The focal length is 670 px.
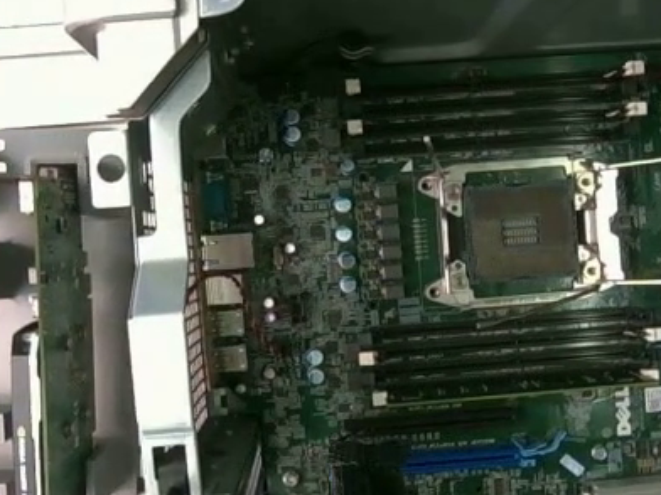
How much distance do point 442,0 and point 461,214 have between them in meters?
0.122

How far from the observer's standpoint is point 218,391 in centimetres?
31.6

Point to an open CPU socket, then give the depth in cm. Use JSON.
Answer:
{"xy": [515, 234], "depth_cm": 34.7}

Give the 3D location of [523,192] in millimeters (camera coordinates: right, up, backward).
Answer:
(100, 28, -347)

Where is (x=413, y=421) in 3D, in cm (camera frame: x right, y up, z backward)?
(4.3, -9.1, -34.4)

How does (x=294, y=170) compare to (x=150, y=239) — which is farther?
(x=294, y=170)

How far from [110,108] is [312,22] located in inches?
4.11

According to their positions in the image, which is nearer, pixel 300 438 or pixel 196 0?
pixel 196 0

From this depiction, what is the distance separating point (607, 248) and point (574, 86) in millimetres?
86

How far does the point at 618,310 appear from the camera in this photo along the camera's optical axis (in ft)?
1.140

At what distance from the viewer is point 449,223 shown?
1.135 feet

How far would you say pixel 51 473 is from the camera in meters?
0.286

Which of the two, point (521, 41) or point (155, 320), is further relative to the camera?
point (521, 41)

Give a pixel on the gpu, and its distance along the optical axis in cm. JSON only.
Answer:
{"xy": [59, 334], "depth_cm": 29.7}

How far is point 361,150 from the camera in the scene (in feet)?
1.130

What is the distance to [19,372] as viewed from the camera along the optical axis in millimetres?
282

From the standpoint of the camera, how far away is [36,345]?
0.929 ft

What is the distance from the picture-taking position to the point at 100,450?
338mm

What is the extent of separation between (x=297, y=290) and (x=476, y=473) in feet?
0.446
